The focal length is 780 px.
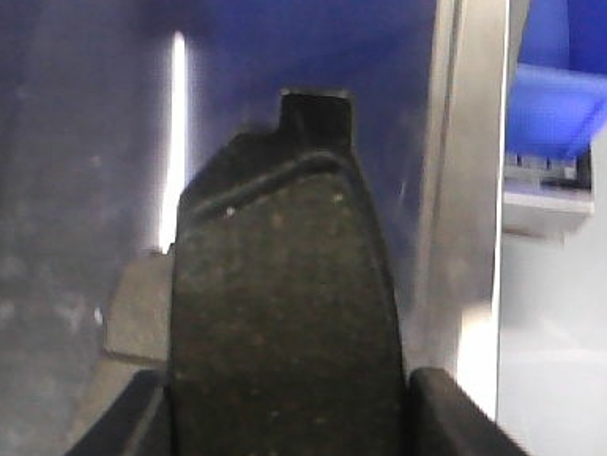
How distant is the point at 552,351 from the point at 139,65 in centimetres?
83.7

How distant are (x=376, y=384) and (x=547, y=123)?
955mm

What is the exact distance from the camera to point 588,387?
1.050 meters

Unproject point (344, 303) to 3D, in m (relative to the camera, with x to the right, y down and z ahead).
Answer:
(0.006, 0.011, 0.118)

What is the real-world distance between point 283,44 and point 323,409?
29.8cm

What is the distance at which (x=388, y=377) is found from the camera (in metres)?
0.120

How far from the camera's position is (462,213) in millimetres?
337

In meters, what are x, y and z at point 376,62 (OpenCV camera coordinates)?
(0.036, -0.081, 0.384)

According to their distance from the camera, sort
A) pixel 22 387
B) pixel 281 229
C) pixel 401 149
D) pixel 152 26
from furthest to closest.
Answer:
pixel 152 26 → pixel 401 149 → pixel 22 387 → pixel 281 229

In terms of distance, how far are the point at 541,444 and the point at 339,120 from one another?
3.196ft

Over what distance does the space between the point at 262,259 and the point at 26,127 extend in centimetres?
29.8

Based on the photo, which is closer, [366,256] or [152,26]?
[366,256]

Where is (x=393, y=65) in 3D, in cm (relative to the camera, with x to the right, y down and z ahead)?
(4.4, -7.9, 38.2)

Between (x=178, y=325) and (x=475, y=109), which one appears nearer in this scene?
(x=178, y=325)

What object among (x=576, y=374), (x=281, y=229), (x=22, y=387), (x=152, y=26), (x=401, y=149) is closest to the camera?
(x=281, y=229)

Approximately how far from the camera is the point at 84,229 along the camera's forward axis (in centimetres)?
34.8

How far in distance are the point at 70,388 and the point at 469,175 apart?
191 mm

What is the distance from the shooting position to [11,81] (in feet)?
1.293

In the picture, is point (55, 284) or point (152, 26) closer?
point (55, 284)

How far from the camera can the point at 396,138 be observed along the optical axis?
36.1 centimetres

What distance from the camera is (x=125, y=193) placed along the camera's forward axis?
1.168 feet

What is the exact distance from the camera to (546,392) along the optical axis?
1.046 m

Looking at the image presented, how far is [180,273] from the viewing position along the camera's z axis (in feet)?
0.375
